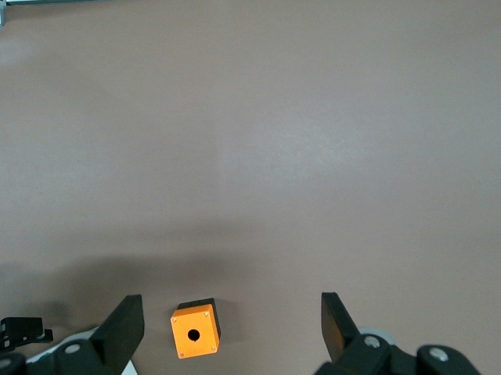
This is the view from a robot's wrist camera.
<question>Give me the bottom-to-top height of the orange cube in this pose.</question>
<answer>The orange cube rises 6.5 centimetres from the table.</answer>
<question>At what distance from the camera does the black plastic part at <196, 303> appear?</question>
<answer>From where the picture was taken, the black plastic part at <196, 303> is about 59.3 centimetres away.</answer>
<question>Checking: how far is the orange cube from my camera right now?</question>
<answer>Along the camera's viewing axis, the orange cube is 53.6 centimetres out.</answer>
